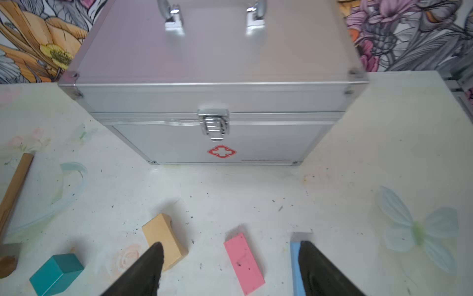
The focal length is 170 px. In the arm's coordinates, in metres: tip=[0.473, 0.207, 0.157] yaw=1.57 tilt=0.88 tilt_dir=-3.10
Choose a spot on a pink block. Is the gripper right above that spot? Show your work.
Pink block: at (244, 264)
Going straight down, the gripper lands at: (235, 242)
Gap right in the image ≈ 0.011 m
Gap up in the image ≈ -0.023 m
Image right, in the arm's axes = (cos(yaw), sin(yaw)) = (cos(1.57), sin(1.57)) = (0.001, 1.000)
Image up, in the arm's axes = (-sin(yaw), cos(yaw)) = (-1.000, 0.001)
Move = gap right × image right + gap up × image up = 0.011 × (0.001, 1.000) + (-0.023) × (-1.000, 0.001) = (0.023, 0.011) m
New position = tip + move = (0.473, 0.207) + (0.023, 0.011) = (0.496, 0.218) m
Distance to move = √(0.023² + 0.011²) = 0.025 m
Lined up (within 0.02 m)? 0.025 ≥ 0.02, so no
